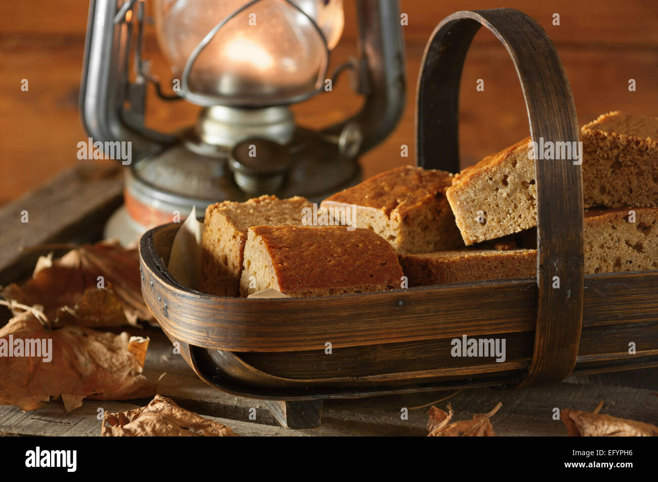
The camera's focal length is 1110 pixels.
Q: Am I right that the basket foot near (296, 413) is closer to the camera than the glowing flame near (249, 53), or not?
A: Yes
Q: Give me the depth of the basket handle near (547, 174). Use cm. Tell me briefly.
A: 46.5 cm.
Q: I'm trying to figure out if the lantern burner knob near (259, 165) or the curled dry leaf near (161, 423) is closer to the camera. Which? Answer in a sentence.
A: The curled dry leaf is nearer the lens.
